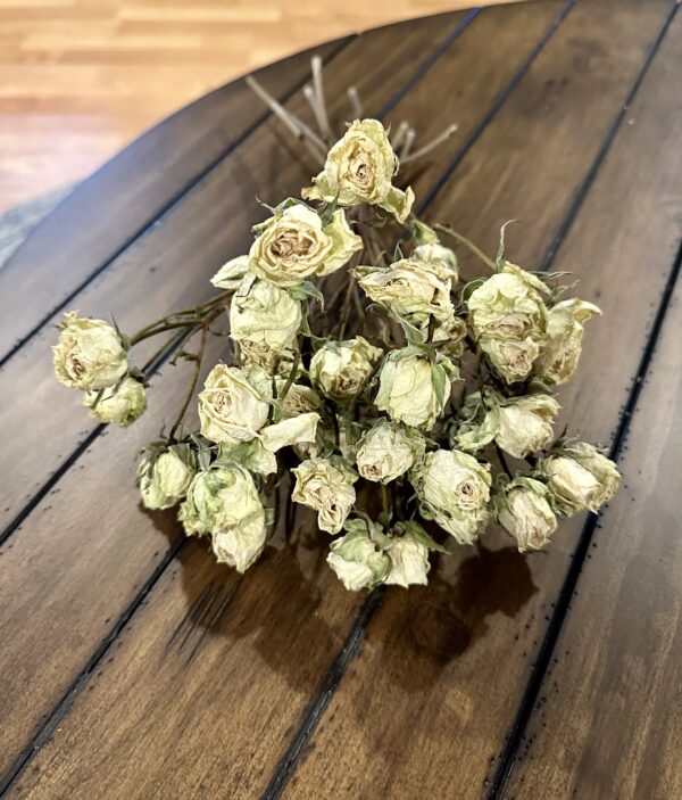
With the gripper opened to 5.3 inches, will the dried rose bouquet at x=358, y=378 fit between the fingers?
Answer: No
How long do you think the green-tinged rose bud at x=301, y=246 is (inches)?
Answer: 2.0 inches
